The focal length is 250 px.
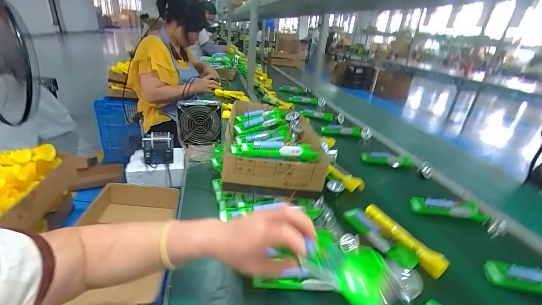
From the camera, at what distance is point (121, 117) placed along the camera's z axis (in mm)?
1910

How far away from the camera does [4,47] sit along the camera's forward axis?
846mm

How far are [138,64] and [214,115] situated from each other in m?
0.958

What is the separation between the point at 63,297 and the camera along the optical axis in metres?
0.317

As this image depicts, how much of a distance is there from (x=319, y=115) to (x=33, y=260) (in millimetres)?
1190

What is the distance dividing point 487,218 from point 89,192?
2107 millimetres

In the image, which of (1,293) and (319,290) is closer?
(1,293)

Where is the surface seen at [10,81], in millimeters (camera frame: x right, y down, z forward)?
(-933, -254, 910)

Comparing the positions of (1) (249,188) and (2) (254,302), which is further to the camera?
(1) (249,188)

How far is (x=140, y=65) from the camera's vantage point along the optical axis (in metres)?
1.402

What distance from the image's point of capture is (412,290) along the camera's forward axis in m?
0.422

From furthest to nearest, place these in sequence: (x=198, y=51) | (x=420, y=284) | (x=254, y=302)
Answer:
(x=198, y=51) > (x=420, y=284) > (x=254, y=302)

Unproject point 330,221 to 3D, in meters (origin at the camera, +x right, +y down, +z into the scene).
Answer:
(0.133, 0.155, 0.572)

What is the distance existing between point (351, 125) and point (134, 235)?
1059 mm

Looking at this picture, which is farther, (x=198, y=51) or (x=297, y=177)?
(x=198, y=51)

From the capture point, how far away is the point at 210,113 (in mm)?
748

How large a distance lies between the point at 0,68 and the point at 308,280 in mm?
1207

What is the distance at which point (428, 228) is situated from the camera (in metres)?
0.627

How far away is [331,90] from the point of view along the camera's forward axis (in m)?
2.523

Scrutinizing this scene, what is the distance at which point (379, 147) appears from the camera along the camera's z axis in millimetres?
1108

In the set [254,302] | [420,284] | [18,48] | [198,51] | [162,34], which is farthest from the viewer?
[198,51]

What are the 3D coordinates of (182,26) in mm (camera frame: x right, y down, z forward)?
(-494, -705, 1419)

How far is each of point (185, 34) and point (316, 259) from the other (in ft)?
4.932
